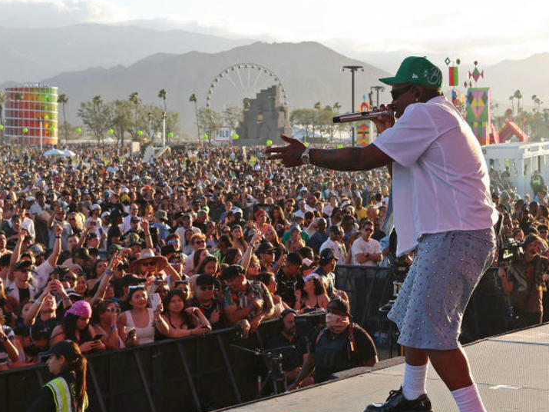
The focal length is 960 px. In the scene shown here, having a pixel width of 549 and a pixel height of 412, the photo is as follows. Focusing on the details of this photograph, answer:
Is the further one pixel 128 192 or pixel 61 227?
pixel 128 192

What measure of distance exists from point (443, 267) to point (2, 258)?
728 cm

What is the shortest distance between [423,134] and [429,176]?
0.65 feet

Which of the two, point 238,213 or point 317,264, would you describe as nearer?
point 317,264

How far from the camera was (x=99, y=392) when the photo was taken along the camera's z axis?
22.7 ft

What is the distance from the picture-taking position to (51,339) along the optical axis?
727 centimetres

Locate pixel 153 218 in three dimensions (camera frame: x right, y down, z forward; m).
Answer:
(-2.12, 0.22, 16.86)

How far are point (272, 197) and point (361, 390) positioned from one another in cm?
1833

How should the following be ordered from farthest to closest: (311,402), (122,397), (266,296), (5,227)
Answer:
(5,227), (266,296), (122,397), (311,402)

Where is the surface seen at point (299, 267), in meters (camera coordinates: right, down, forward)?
(0.26, 0.65, 10.20)

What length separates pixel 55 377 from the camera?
17.3 feet

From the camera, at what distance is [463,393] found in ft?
13.9

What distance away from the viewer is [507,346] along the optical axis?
6.78 m

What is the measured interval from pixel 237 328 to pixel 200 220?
25.0 feet

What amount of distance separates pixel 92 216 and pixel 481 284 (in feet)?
26.5

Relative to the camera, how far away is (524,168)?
1373 inches

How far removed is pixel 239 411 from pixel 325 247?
7.71 meters

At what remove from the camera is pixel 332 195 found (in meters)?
22.9

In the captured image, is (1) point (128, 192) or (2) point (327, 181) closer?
(1) point (128, 192)

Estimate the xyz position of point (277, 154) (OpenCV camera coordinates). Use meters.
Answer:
(0.01, -0.23, 4.18)

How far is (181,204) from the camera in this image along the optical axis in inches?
780

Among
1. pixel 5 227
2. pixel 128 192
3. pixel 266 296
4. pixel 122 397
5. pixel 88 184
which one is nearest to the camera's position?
pixel 122 397

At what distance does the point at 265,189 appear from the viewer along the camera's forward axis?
86.6 ft
